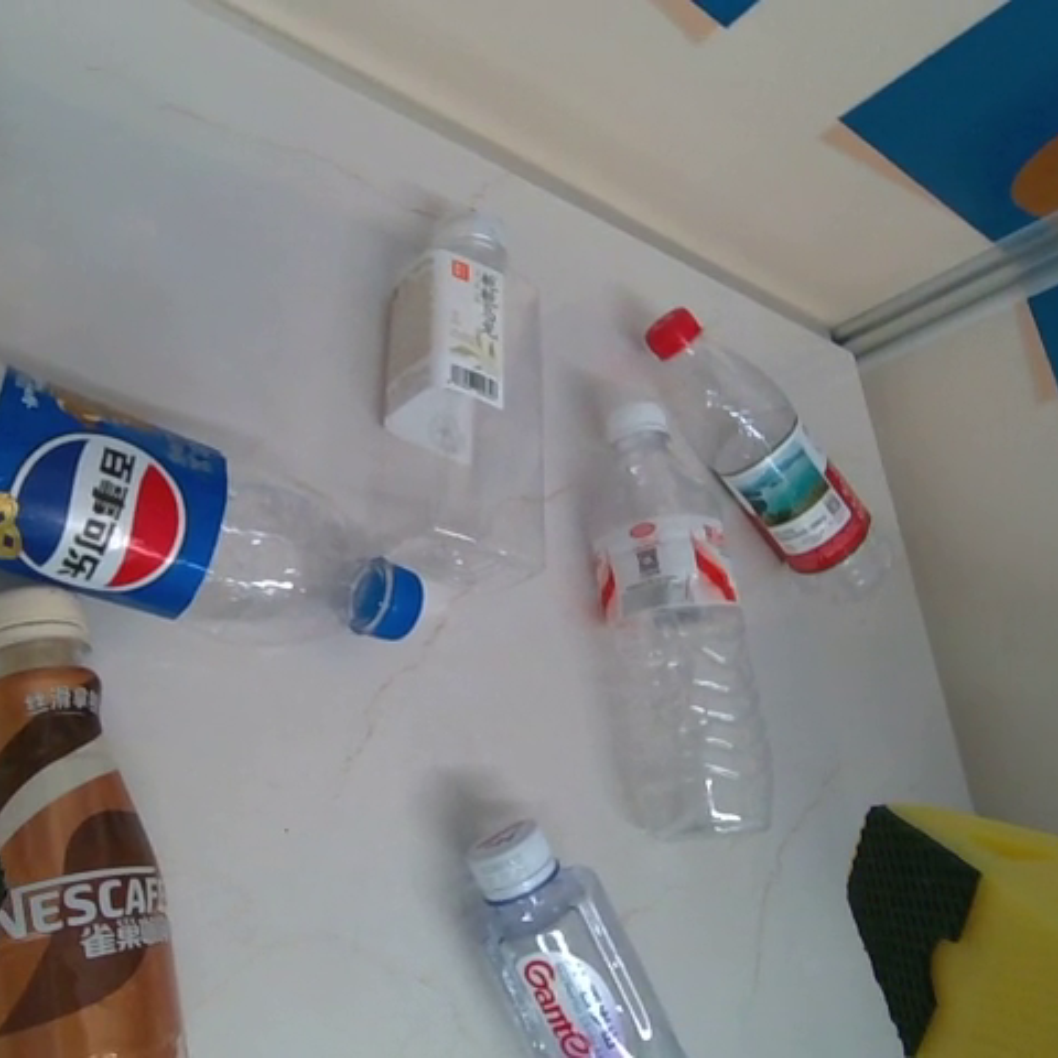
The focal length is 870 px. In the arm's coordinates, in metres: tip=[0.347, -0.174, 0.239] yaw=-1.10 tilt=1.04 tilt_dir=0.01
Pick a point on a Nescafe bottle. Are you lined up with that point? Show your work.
Nescafe bottle: pixel (76, 862)
Spot straight below the gripper: (13, 896)
Offset right in the picture ≈ 0.014 m
Offset up in the picture ≈ 0.008 m
Picture right, in the arm's axes = (cos(yaw), sin(yaw)) = (cos(-1.10), sin(-1.10)) = (0.454, -0.891)
Picture up, in the arm's axes = (-sin(yaw), cos(yaw)) = (0.891, 0.454)
Move = offset right * picture right + offset up * picture up = 0.014 * (0.454, -0.891) + 0.008 * (0.891, 0.454) = (0.013, -0.009) m
Target = tip + move = (0.347, -0.174) + (0.013, -0.009) = (0.360, -0.183) m
Distance to move = sqrt(0.013^2 + (-0.009)^2) = 0.016 m
Lined up (within 0.02 m)? 0.016 < 0.02, so yes
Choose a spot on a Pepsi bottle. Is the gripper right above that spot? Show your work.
Pepsi bottle: pixel (98, 497)
Spot straight below the gripper: (13, 896)
Offset right in the picture ≈ 0.004 m
Offset up in the picture ≈ 0.111 m
Picture right, in the arm's axes = (cos(yaw), sin(yaw)) = (cos(-1.10), sin(-1.10)) = (0.454, -0.891)
Picture up, in the arm's axes = (-sin(yaw), cos(yaw)) = (0.891, 0.454)
Move = offset right * picture right + offset up * picture up = 0.004 * (0.454, -0.891) + 0.111 * (0.891, 0.454) = (0.101, 0.047) m
Target = tip + move = (0.347, -0.174) + (0.101, 0.047) = (0.448, -0.127) m
Distance to move = sqrt(0.101^2 + 0.047^2) = 0.111 m
Lined up (within 0.02 m)? 0.111 >= 0.02, so no
